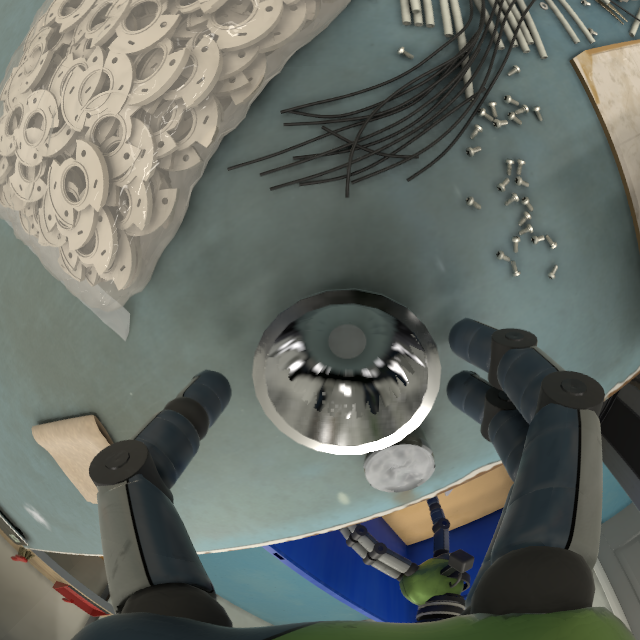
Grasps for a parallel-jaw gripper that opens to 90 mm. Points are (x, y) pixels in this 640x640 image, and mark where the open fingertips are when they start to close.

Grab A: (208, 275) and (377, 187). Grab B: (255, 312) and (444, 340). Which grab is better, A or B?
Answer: B

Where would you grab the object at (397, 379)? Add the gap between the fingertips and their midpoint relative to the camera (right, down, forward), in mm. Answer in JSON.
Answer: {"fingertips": [[252, 348], [442, 350]], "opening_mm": 90, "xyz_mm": [13, 14, 148]}

